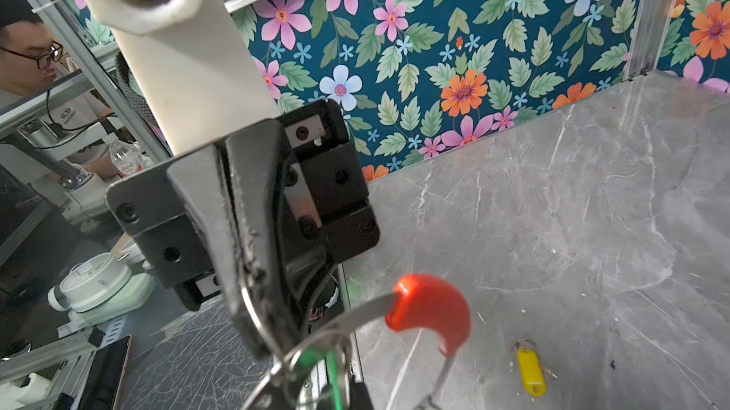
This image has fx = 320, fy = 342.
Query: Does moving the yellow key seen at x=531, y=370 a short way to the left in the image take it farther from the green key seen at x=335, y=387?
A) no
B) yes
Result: A
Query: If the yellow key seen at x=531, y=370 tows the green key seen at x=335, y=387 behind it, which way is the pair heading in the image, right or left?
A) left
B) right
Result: B
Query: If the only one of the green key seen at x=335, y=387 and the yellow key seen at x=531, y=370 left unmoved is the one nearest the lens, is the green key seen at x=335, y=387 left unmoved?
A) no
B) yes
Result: B
